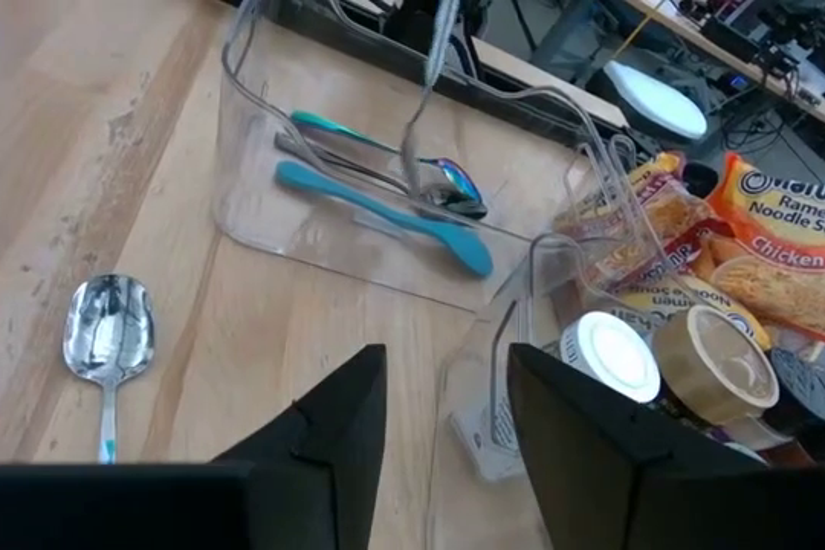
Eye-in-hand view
To get my fingers lined up with the teal-handled utensil seen at (475,251), which way and how far do I move sideways?
A. left: 4.5 cm B. right: 4.5 cm
Answer:
B. right: 4.5 cm
How much space is there between your fingertips and the spoon seen at (109,335)?
A. 18.1 cm B. 4.4 cm C. 36.9 cm D. 8.9 cm
Answer:
A. 18.1 cm
Would the teal-handled utensil seen at (475,251) remain out ahead of the end effector after it moves 57 cm forward?
A. Yes B. No
Answer:
B. No
